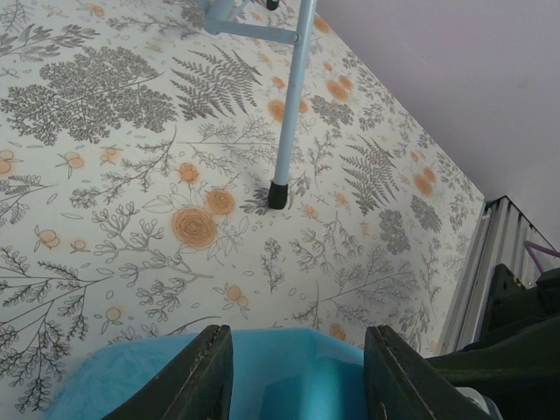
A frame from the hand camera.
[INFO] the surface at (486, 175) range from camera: 71.5 centimetres.
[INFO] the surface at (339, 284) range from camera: 38.0 centimetres.
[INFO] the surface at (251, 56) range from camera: 50.2 centimetres.
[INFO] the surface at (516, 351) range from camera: 12.5 centimetres.
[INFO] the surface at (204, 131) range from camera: 38.9 centimetres.
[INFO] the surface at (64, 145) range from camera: 30.1 centimetres.
